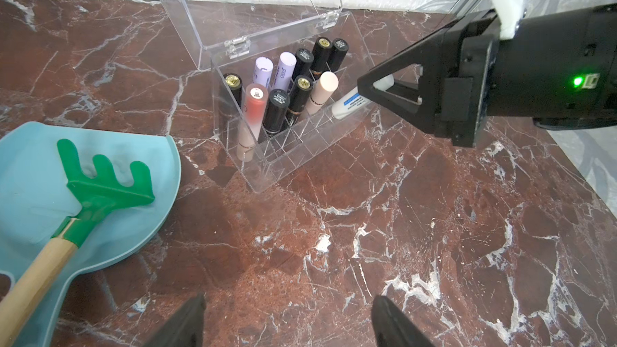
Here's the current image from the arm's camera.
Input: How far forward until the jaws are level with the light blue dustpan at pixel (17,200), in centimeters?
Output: 10.1 centimeters
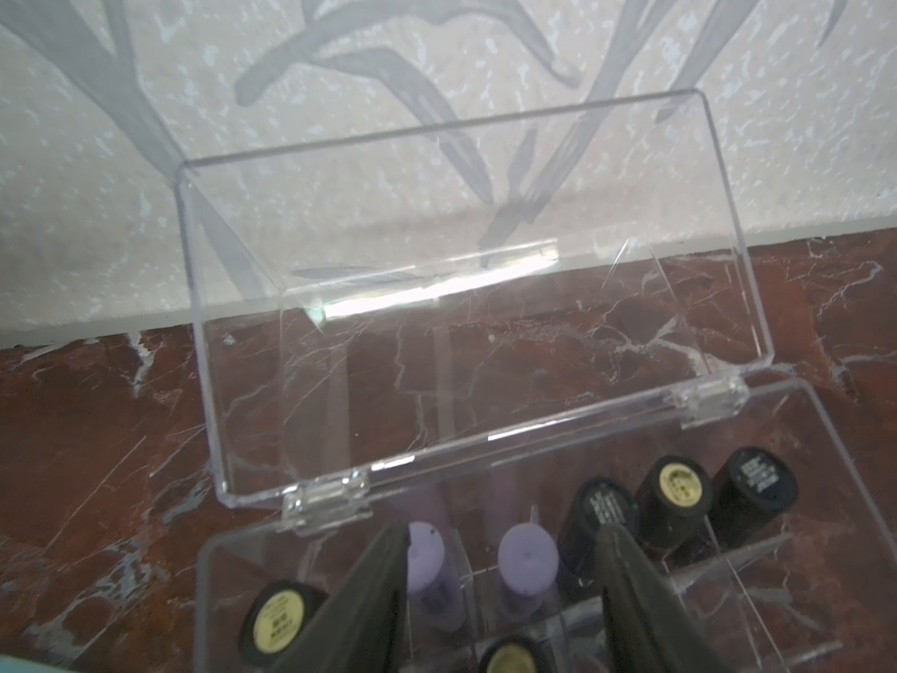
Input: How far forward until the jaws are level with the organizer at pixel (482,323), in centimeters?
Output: 18.6 centimeters
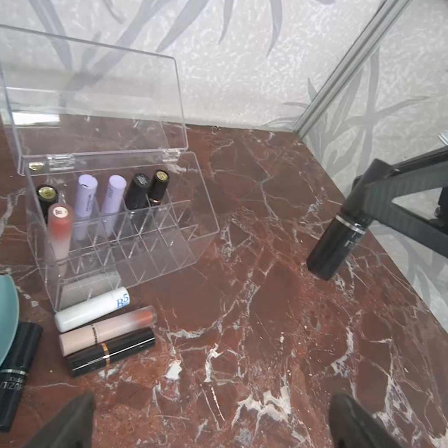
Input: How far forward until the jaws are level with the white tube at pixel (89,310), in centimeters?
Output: 16.0 centimeters
